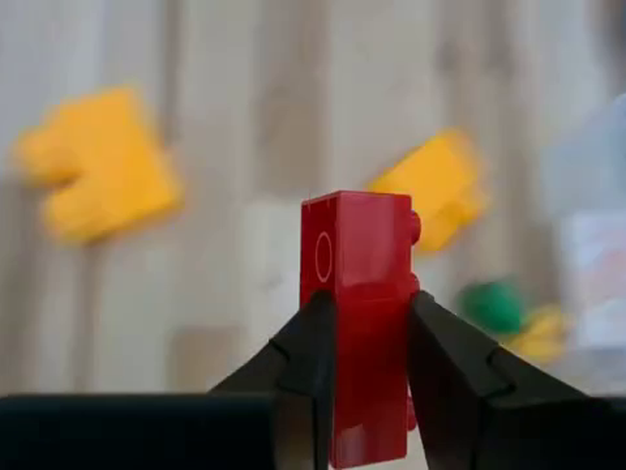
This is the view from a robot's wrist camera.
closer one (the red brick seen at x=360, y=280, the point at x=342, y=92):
The red brick seen at x=360, y=280
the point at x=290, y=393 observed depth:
2.3 inches
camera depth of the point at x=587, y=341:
10.9 inches
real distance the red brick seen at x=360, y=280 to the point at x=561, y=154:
11.9 inches
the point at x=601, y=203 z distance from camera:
12.9 inches
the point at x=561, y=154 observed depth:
12.8 inches
